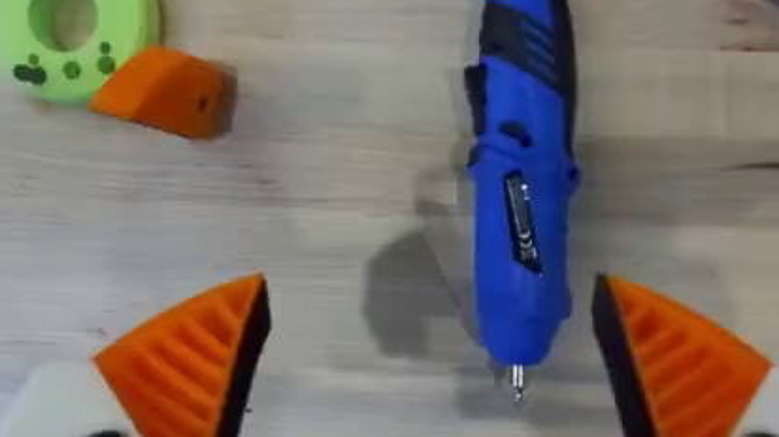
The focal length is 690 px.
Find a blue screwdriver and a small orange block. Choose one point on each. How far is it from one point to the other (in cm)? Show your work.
Blue screwdriver: at (521, 80), depth ≈ 32.9 cm
Small orange block: at (165, 89), depth ≈ 31.2 cm
Difference across the image ≈ 16.4 cm
Depth difference = 32.9 - 31.2 = 1.7 cm
Total distance = sqrt(difference across the image^2 + depth difference^2) = sqrt(16.4^2 + 1.7^2) = 16.5 cm
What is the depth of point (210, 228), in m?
0.383
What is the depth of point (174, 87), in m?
0.320
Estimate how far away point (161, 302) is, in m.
0.389
